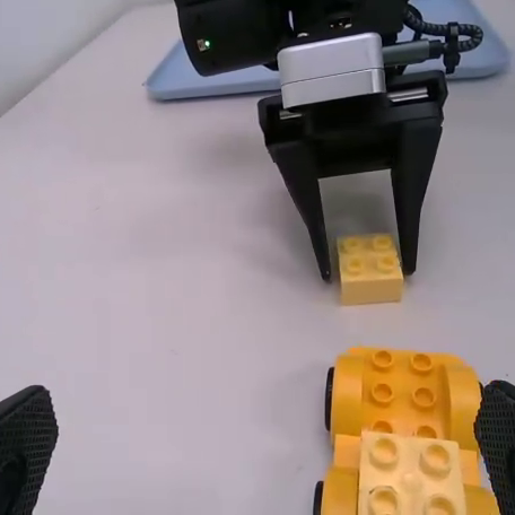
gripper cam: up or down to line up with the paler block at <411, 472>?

Down

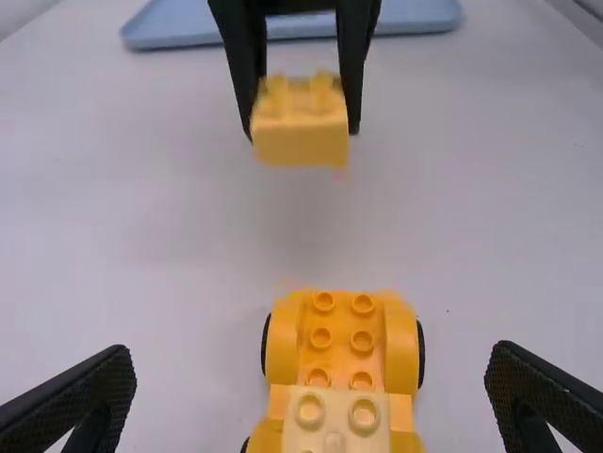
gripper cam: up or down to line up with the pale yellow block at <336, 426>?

Down

